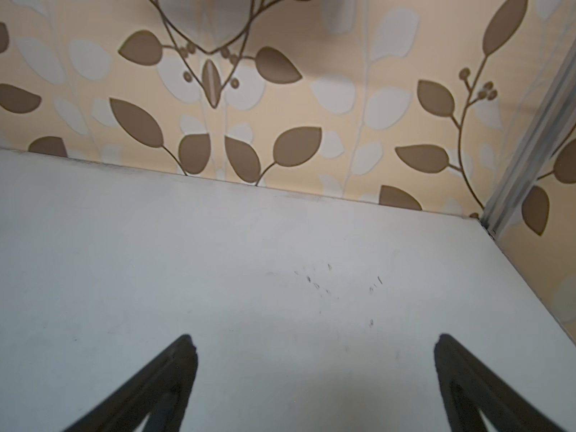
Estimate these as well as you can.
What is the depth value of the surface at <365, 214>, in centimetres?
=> 45.4 centimetres
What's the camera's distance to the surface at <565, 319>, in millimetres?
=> 323 millimetres
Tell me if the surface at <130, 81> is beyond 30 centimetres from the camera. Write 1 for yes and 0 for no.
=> 1
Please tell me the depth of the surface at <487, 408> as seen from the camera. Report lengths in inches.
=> 2.3 inches
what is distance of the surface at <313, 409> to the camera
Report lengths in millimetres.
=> 209 millimetres
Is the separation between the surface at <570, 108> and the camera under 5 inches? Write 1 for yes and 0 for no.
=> 0
